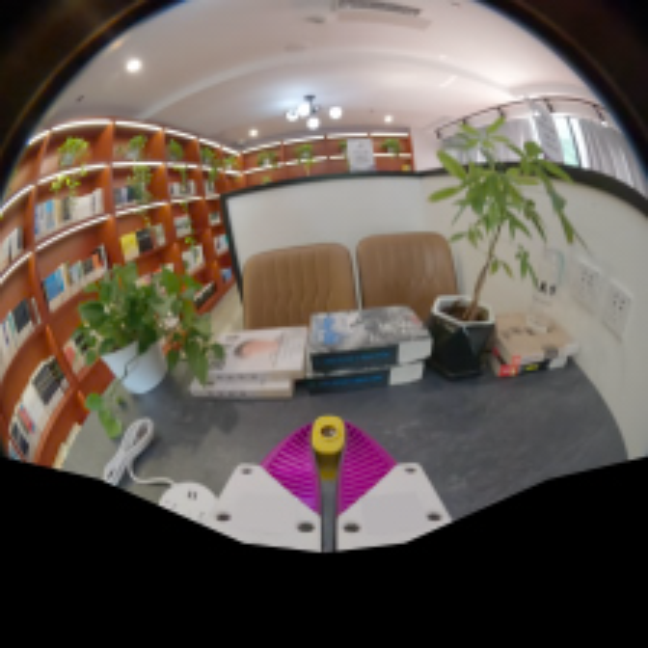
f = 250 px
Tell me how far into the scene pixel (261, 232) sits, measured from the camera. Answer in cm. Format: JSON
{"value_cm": 137.2}

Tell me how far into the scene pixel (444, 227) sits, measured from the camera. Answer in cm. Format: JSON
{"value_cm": 109.3}

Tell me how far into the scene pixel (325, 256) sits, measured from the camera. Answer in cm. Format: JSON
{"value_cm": 87.1}

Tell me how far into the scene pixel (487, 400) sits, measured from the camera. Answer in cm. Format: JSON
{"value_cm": 35.1}

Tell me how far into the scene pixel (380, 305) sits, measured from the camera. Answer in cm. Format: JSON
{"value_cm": 96.4}

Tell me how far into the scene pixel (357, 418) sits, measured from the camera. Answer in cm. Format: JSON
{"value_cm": 37.8}

